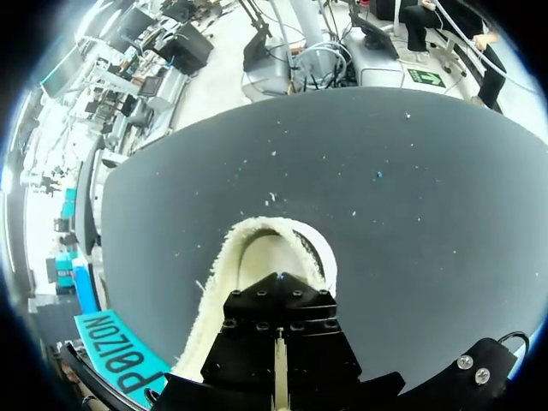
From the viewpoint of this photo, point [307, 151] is 14.2 centimetres away.
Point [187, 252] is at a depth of 18.0 centimetres.
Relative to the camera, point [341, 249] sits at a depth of 12.7 centimetres.
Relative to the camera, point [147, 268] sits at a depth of 21.2 centimetres.
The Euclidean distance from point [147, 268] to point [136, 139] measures 223.4 centimetres.
